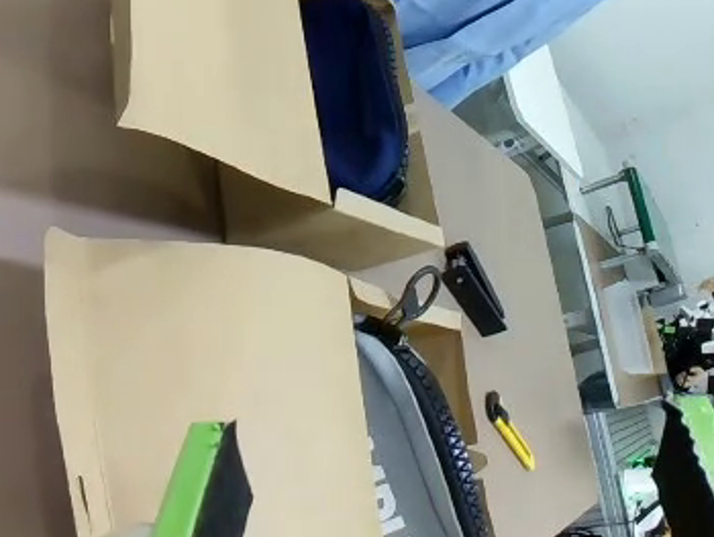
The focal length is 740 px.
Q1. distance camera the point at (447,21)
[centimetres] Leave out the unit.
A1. 85.4

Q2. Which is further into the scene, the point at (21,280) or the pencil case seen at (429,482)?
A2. pencil case seen at (429,482)

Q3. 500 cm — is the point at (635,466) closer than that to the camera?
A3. Yes

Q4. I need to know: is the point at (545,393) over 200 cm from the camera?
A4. No

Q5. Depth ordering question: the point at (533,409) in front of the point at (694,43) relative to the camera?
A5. Yes

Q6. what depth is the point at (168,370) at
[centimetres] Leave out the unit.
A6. 32.7

